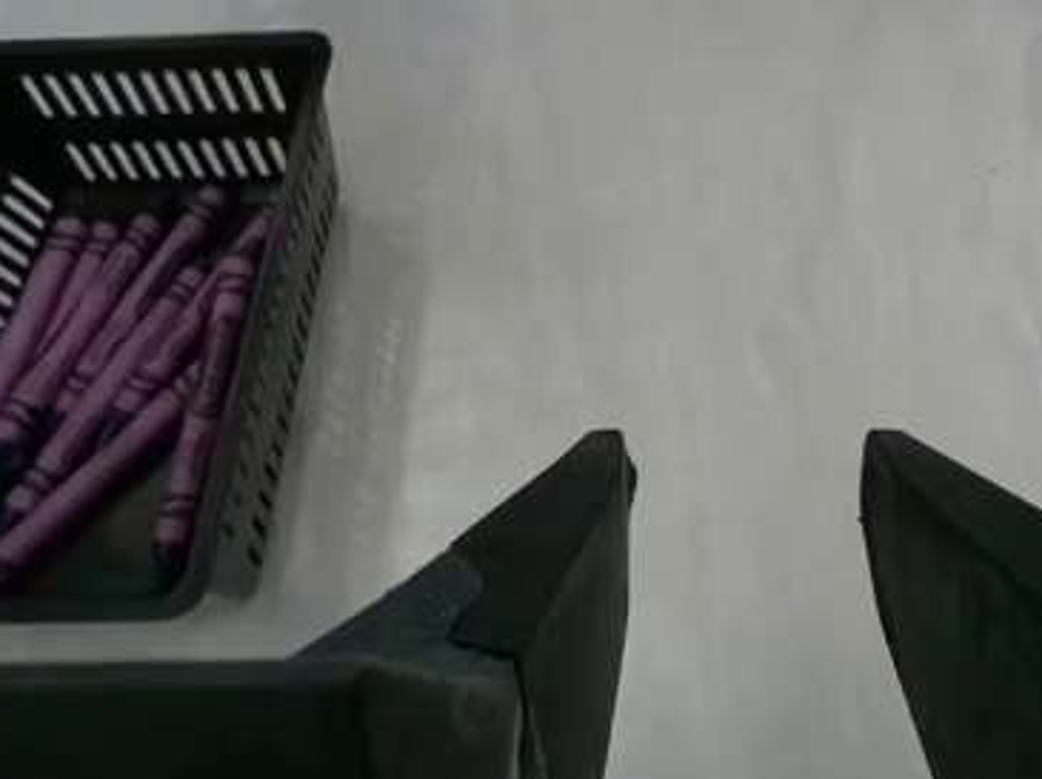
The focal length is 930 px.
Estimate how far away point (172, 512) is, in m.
0.233
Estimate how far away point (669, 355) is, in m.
0.262
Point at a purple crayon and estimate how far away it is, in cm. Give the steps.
Location: (75, 435)
Edge pixels: (4, 527), (204, 274)
Span in pixels = sqrt((204 - 4)^2 + (527 - 274)^2) = 323 px
True span: about 8.3 cm
Distance from the camera = focal length * true span / span in pixels = 930 * 8.3 / 323 = 23.9 cm
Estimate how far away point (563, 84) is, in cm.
31.7
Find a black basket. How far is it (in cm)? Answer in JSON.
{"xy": [44, 126], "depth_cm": 27.3}
